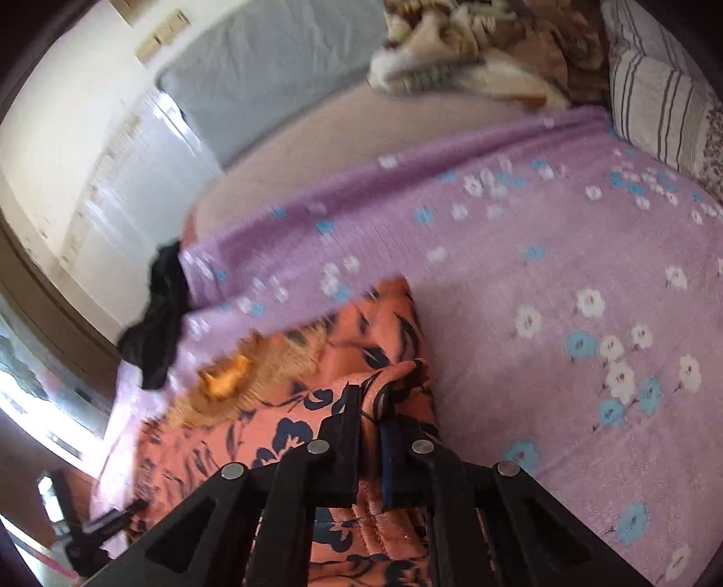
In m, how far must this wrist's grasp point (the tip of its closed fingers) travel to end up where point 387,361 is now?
0.056

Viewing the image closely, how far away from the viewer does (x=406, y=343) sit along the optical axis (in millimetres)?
182

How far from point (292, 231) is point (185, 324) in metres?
0.301

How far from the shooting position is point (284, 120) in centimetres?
40.5

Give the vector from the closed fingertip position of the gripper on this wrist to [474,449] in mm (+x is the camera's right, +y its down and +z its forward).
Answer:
(64, 43, 16)

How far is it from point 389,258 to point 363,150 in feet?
0.550

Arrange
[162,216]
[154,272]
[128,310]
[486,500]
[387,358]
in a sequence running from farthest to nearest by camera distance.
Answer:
[162,216]
[128,310]
[154,272]
[387,358]
[486,500]

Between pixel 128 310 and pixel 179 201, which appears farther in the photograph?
pixel 179 201

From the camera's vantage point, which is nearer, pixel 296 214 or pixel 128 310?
pixel 296 214

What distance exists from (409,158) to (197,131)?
0.456 m

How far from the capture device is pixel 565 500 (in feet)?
0.313

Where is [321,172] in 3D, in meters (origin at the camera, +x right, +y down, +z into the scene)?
(-0.064, -0.205, 0.349)

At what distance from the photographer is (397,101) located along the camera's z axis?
0.307 metres

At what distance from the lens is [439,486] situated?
2.37 inches

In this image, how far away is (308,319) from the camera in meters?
0.310

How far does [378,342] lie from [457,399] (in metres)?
0.067

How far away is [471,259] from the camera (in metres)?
0.241

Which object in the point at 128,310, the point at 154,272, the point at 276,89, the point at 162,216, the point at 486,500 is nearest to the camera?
the point at 486,500

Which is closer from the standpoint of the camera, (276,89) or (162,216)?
(276,89)

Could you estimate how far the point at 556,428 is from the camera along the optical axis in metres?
0.124

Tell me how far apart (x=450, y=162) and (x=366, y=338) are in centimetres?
26.6

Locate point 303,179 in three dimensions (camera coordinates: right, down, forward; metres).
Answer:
(-0.090, -0.200, 0.356)

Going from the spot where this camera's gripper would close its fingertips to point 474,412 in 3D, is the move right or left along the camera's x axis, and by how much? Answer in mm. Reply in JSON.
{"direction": "right", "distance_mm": 67}

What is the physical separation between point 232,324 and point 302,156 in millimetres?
277

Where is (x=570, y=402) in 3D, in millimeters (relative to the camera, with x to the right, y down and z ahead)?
(122, 50, 128)

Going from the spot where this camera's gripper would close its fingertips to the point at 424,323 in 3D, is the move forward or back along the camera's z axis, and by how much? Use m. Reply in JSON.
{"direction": "forward", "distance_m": 0.096}

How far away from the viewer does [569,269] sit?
0.177 meters
